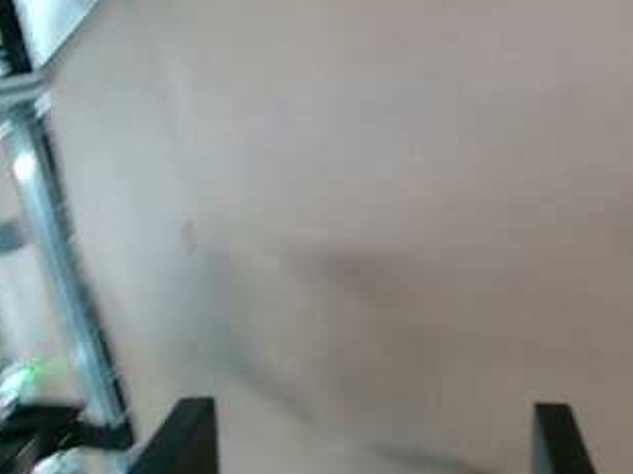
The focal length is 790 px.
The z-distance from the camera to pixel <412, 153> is 16.9 inches.
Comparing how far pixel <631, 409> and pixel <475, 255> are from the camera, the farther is pixel <475, 255>.
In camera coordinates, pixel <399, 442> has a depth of 22.0 inches.
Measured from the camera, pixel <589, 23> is 11.3 inches away.
